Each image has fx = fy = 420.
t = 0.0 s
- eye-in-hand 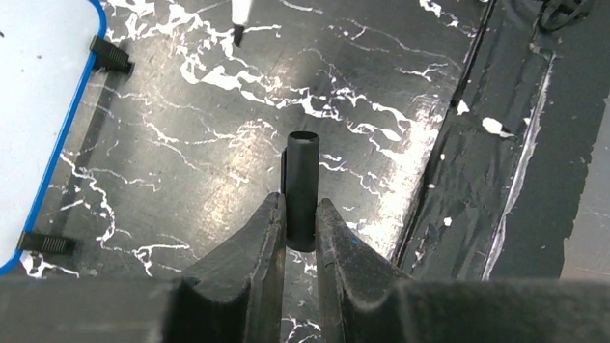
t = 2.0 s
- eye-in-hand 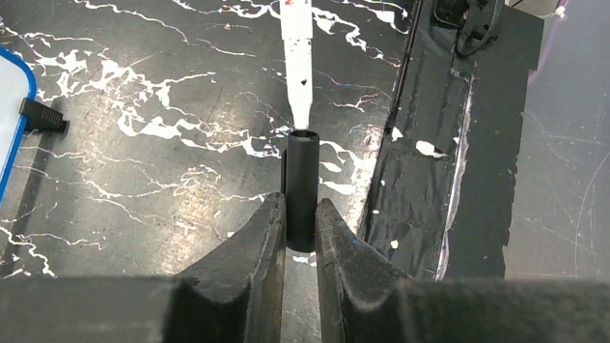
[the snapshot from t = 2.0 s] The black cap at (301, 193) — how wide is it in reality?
1.2 centimetres
